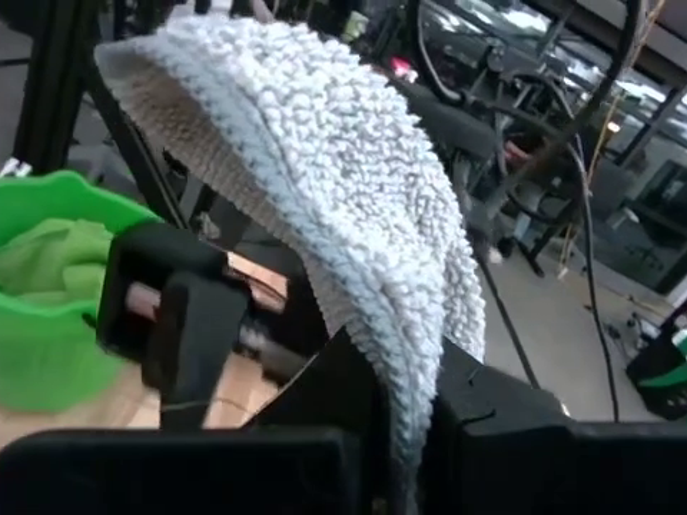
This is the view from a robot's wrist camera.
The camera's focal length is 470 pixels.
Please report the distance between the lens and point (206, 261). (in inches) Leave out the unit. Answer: 6.8
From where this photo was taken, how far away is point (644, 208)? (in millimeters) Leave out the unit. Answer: 4768
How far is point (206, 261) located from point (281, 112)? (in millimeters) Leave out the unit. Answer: 109
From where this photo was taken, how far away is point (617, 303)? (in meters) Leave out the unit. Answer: 4.486
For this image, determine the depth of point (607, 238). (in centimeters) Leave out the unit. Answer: 490.4
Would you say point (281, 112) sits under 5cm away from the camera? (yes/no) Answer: no
